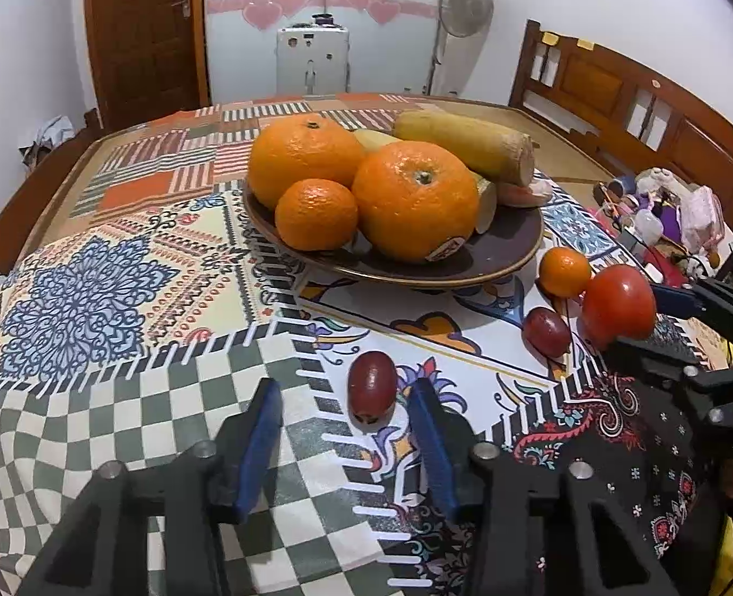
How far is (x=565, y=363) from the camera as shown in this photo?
14.5cm

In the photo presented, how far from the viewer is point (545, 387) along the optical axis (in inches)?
5.35

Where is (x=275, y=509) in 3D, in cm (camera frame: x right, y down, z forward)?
(-3.0, 7.3, 9.4)

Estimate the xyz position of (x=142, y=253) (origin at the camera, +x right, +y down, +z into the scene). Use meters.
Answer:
(-0.145, -0.030, 0.180)

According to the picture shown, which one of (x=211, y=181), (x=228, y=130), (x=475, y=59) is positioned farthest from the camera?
(x=475, y=59)

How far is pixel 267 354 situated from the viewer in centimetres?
13.9

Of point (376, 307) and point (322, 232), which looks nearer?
point (322, 232)

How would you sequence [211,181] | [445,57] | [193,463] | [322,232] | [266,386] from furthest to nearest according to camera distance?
[445,57] > [211,181] > [322,232] > [266,386] > [193,463]

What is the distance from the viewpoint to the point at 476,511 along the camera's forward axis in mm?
62

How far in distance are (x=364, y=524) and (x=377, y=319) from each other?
92 mm

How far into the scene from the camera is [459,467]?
0.072 m

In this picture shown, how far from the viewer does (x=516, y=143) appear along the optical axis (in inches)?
6.33

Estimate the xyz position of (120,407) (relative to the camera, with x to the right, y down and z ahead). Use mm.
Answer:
(-107, 48, 110)

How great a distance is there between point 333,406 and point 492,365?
7.4 centimetres

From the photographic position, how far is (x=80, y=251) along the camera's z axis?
17.8 centimetres

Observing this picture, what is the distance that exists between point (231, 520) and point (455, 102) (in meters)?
1.547

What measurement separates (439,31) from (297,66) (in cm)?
88.7

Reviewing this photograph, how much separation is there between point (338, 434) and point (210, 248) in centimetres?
13.5

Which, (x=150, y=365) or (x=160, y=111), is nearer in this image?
(x=150, y=365)

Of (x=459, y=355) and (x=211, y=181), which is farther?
(x=211, y=181)

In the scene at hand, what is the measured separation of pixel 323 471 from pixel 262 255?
12.3 cm

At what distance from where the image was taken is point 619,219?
684 millimetres

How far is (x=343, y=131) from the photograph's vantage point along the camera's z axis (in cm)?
17.0
